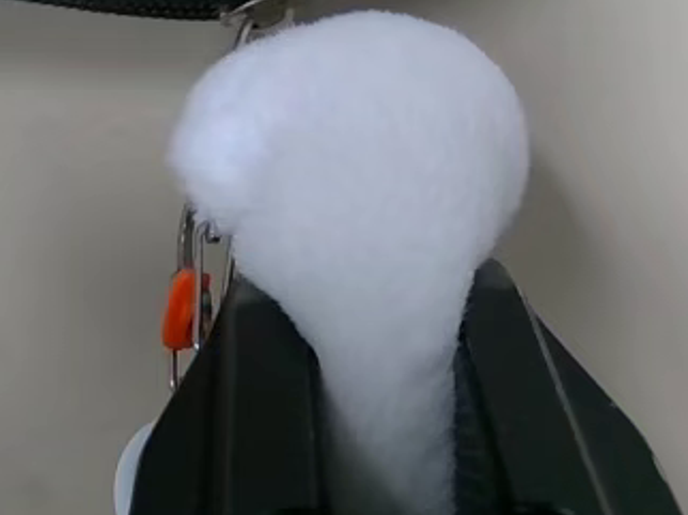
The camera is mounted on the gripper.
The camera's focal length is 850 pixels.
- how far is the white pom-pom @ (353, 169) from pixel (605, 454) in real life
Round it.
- 3 centimetres
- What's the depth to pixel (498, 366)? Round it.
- 7 centimetres
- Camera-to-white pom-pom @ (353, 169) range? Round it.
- 7 centimetres
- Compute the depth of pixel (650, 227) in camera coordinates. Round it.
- 14 centimetres
